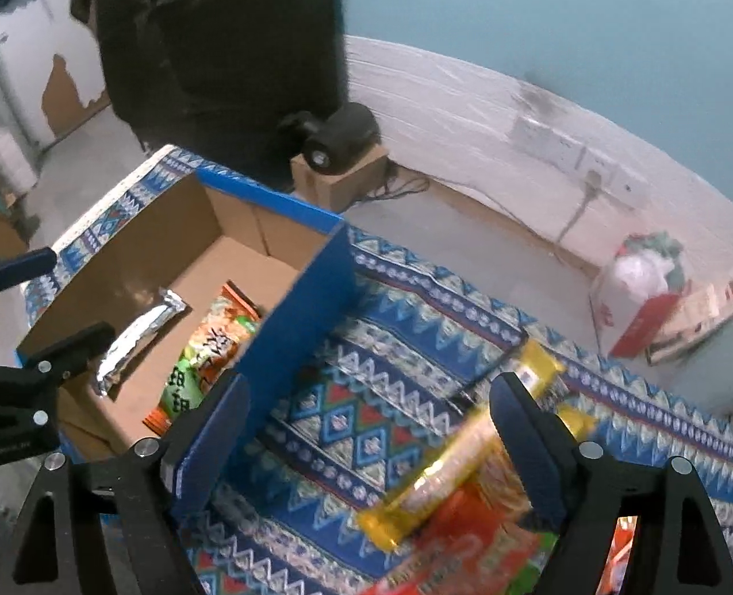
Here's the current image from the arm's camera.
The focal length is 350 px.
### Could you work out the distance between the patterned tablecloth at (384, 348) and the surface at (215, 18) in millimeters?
691

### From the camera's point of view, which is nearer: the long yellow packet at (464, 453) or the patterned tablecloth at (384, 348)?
long yellow packet

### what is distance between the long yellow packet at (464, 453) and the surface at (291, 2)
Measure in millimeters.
888

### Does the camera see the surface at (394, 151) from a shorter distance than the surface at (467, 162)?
no

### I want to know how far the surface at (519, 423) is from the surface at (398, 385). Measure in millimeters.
239

